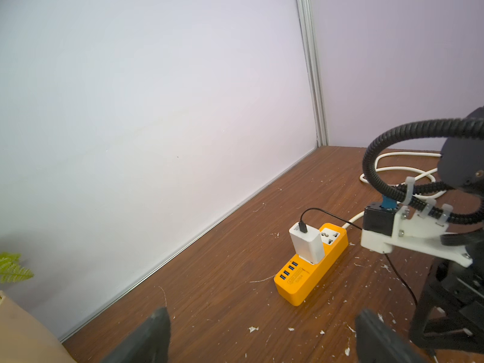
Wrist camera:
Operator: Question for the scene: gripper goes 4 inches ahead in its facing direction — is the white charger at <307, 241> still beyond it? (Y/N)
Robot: Y
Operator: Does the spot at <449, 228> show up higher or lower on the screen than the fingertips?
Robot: Higher
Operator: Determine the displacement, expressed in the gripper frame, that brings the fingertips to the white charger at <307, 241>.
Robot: Right 74 millimeters, then down 115 millimeters, then forward 195 millimeters
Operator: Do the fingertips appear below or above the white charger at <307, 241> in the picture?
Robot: Below
